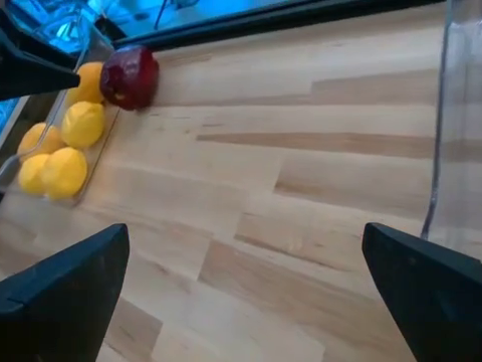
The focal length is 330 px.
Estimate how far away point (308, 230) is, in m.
0.250
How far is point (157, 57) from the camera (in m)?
0.477
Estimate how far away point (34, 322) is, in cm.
6.1
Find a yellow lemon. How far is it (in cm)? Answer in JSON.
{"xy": [62, 174], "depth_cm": 41.7}
